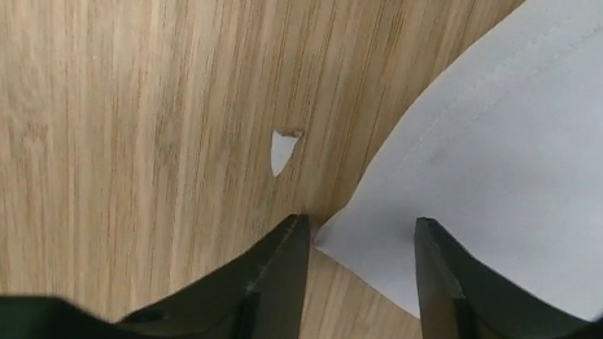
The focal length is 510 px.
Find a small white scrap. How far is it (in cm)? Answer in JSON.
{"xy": [283, 142], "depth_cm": 13.9}
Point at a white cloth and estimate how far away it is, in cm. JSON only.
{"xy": [594, 148], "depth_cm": 15.1}
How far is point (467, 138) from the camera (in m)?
0.145
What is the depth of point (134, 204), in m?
0.143
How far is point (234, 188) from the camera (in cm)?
14.4
